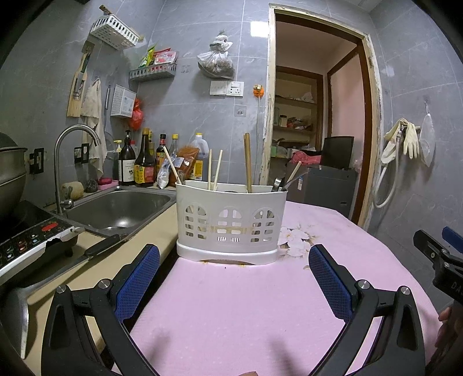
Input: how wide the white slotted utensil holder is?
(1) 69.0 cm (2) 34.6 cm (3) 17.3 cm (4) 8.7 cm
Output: 3
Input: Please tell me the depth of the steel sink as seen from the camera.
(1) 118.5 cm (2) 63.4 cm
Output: 2
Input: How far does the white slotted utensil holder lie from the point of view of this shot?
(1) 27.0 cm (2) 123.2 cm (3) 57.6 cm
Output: 1
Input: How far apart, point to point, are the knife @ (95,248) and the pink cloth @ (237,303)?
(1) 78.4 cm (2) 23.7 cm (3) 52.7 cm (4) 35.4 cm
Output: 2
